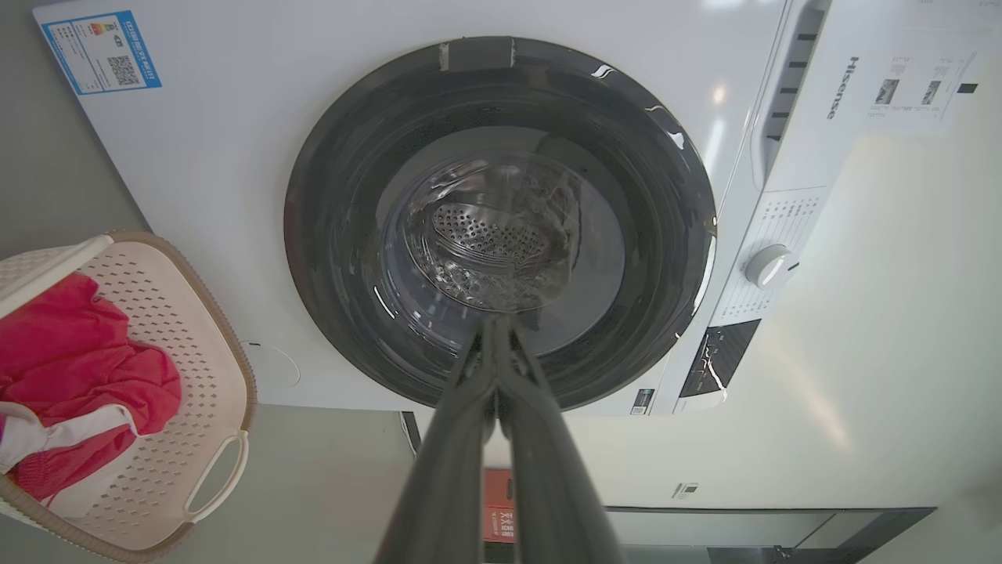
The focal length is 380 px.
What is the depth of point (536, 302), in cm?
53.3
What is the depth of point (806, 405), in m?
1.051
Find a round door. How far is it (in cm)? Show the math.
Pixel: (351, 197)
Opposite edges: (285, 216), (715, 228)
Size in the image = √((715 - 285)² + (228 - 216)²) = 430 px
True size ≈ 46.2 cm
Depth = focal length × true size / size in the image = 380 × 46.2 / 430 = 40.8 cm
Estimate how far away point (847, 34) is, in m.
0.323
